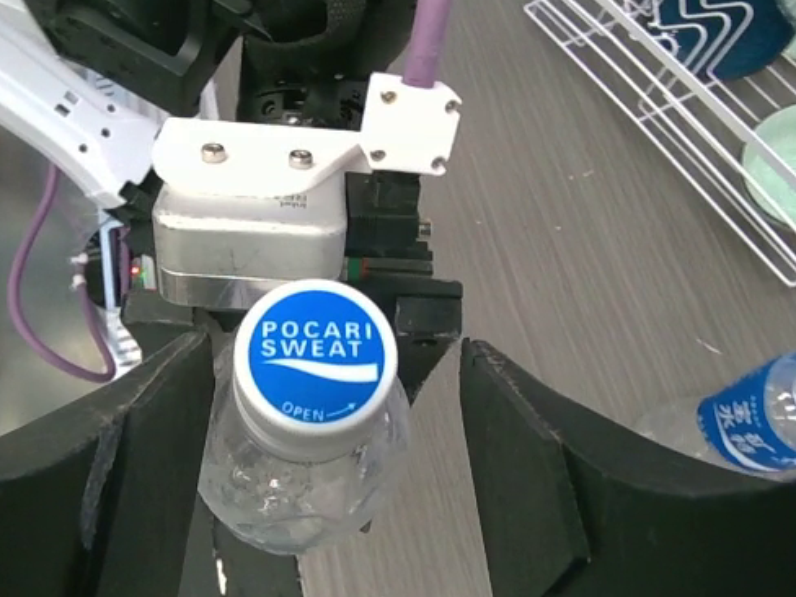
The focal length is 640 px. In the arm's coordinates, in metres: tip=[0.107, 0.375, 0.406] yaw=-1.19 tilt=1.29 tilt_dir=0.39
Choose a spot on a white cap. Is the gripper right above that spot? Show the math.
White cap: at (315, 348)
Spot straight below the gripper: (336, 350)
Error right in the image: about -0.002 m
Error up in the image: about -0.012 m
Image right, in the arm's axes = (cos(yaw), sin(yaw)) = (cos(-1.19), sin(-1.19)) = (0.372, -0.928)
Image up, in the arm's axes = (-sin(yaw), cos(yaw)) = (0.928, 0.372)
Move = error right * image right + error up * image up = -0.002 * (0.372, -0.928) + (-0.012) * (0.928, 0.372) = (-0.012, -0.003) m
New position = tip + move = (0.107, 0.375) + (-0.012, -0.003) = (0.095, 0.372) m
Length of the move = sqrt((-0.012)^2 + (-0.003)^2) = 0.012 m
Lined up (within 0.02 m)? 0.012 < 0.02, so yes
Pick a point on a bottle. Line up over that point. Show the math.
Bottle: at (310, 413)
Spot straight below the gripper: (336, 350)
Error right in the image: about -0.002 m
Error up in the image: about -0.023 m
Image right, in the arm's axes = (cos(yaw), sin(yaw)) = (cos(-1.19), sin(-1.19)) = (0.372, -0.928)
Image up, in the arm's axes = (-sin(yaw), cos(yaw)) = (0.928, 0.372)
Move = error right * image right + error up * image up = -0.002 * (0.372, -0.928) + (-0.023) * (0.928, 0.372) = (-0.022, -0.007) m
New position = tip + move = (0.107, 0.375) + (-0.022, -0.007) = (0.085, 0.368) m
Length of the move = sqrt((-0.022)^2 + (-0.007)^2) = 0.023 m
Lined up already (within 0.02 m)? 0.023 >= 0.02, so no
